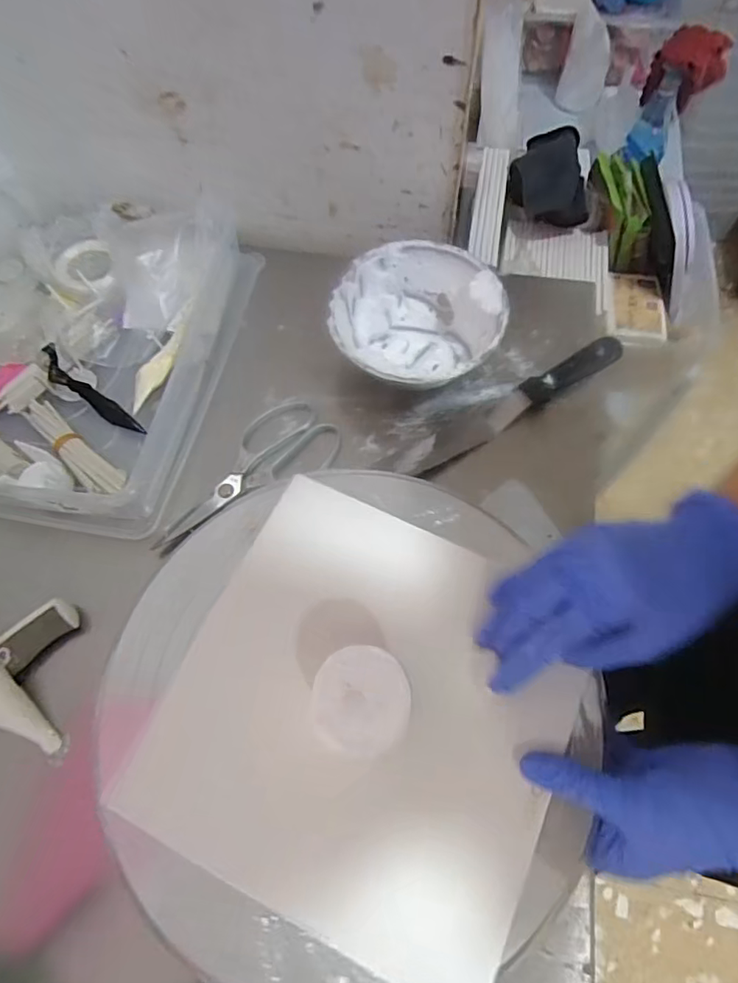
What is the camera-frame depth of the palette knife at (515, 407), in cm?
55.3
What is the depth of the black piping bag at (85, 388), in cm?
53.9
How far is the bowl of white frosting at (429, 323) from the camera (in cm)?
55.8
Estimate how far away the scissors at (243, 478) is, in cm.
52.4
